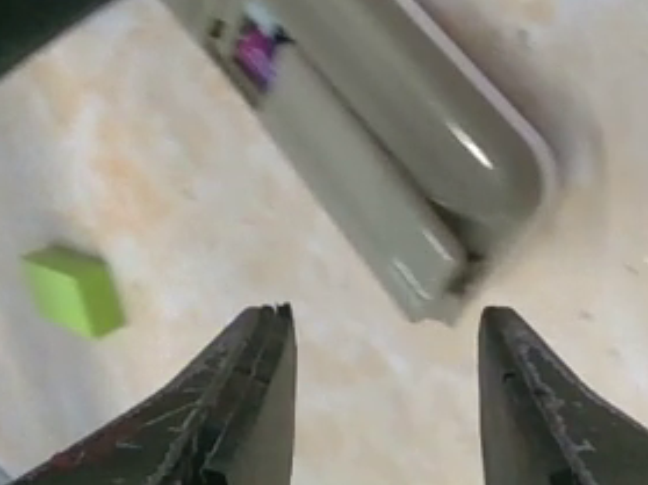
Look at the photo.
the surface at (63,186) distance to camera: 37.3 cm.
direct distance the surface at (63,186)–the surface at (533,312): 22.1 cm.
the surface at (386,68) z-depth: 18.2 cm.
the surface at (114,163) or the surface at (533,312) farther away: The surface at (114,163).
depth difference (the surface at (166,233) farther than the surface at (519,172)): 14.8 cm.
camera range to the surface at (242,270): 29.2 cm.
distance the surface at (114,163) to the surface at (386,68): 16.9 cm.
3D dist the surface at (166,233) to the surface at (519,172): 17.0 cm.
